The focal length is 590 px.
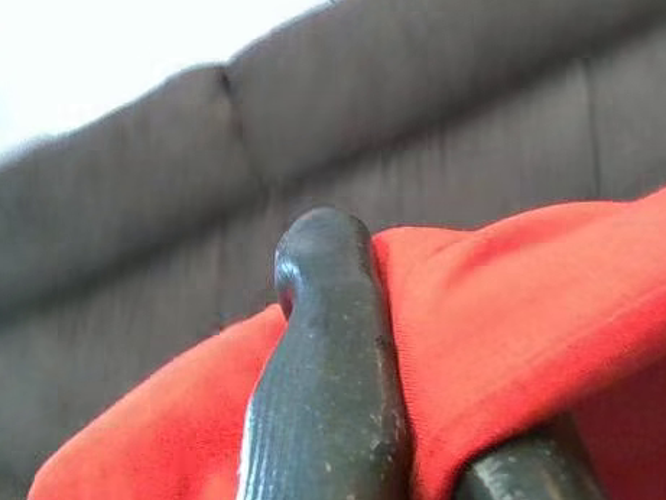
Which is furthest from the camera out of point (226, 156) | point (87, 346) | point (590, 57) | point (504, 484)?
point (87, 346)

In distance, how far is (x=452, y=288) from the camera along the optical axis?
0.070 metres

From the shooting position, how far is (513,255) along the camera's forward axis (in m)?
0.072

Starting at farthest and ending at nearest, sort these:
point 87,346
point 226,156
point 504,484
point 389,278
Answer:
point 87,346, point 226,156, point 389,278, point 504,484

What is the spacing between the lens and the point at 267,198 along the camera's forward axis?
78.9cm

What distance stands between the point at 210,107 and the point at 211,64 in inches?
2.88

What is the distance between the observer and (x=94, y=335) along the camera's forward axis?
867 mm

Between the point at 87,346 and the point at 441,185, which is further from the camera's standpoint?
the point at 87,346

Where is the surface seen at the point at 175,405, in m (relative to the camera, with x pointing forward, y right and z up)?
(0.093, -0.025, -0.024)

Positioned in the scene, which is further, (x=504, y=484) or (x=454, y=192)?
(x=454, y=192)

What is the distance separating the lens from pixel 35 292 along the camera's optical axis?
0.863m

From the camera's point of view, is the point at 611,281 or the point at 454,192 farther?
the point at 454,192

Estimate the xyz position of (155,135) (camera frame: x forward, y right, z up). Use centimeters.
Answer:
(76.6, -23.3, 15.2)

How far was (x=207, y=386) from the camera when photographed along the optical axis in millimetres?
95

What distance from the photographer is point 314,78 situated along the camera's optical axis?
71.0 centimetres

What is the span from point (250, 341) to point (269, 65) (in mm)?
686

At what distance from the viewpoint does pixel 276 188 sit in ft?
2.569

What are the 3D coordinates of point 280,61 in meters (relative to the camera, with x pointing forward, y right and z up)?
(0.729, -0.065, 0.239)

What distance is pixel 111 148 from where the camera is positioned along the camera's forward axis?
0.787 metres

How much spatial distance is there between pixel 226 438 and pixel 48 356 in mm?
903

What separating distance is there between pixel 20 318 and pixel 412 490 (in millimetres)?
963

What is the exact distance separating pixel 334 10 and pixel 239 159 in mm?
222

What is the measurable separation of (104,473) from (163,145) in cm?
72.3
